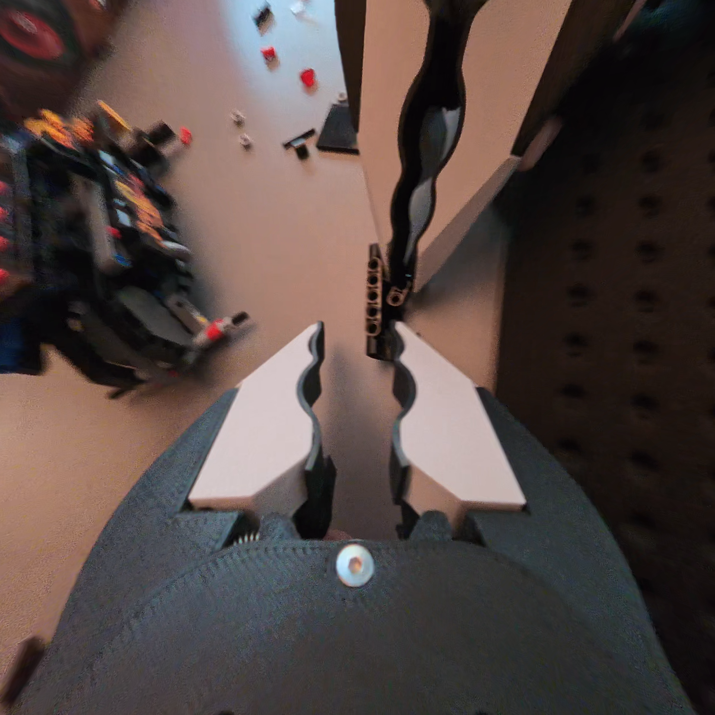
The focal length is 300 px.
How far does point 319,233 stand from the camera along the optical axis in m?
0.18

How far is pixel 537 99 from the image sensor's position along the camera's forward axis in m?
0.09

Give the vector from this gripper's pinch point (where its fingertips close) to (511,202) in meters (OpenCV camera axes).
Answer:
(0.082, -0.068, 0.009)

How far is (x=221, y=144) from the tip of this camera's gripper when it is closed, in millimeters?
176

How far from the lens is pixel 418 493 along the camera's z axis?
0.227 feet

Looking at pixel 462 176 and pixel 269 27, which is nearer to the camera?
pixel 462 176

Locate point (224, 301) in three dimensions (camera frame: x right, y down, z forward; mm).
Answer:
(-82, -34, 186)

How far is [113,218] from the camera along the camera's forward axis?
135 mm

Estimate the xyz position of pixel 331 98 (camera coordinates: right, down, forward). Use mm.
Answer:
(-17, -173, 200)

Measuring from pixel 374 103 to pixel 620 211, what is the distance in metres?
0.11

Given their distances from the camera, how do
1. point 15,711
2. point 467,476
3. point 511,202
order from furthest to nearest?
1. point 511,202
2. point 467,476
3. point 15,711

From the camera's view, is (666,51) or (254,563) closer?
(254,563)

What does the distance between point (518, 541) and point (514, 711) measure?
0.02 metres

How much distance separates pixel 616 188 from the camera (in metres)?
0.13

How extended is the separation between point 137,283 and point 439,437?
16.2cm

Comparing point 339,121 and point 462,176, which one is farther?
point 339,121

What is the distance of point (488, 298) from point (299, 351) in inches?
4.05

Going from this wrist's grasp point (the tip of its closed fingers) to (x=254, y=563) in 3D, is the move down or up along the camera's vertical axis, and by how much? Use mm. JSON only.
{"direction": "down", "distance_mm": 49}

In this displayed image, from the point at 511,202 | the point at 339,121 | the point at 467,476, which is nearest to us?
the point at 467,476

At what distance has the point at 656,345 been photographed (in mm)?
118

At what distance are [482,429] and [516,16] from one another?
114 millimetres

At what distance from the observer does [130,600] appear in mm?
49

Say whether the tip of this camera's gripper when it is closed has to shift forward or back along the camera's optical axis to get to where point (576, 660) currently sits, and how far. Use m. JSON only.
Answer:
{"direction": "back", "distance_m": 0.112}

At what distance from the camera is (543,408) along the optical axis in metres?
0.12

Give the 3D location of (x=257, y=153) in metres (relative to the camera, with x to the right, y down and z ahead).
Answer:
(-0.068, -0.139, 0.204)

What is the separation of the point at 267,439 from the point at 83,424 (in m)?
0.19

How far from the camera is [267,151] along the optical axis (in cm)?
20.3
